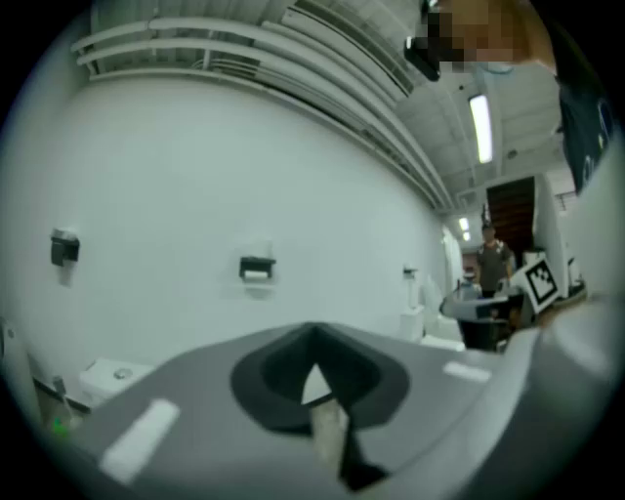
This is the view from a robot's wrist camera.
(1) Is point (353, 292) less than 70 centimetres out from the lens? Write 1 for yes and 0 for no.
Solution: 0
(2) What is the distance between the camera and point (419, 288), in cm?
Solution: 189.0 centimetres
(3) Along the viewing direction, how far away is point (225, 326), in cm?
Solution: 62.0 centimetres
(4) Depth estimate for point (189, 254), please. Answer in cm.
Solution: 58.5 centimetres
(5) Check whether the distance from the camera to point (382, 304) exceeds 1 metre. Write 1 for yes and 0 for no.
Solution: 1
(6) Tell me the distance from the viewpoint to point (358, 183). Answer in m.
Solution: 1.395 metres
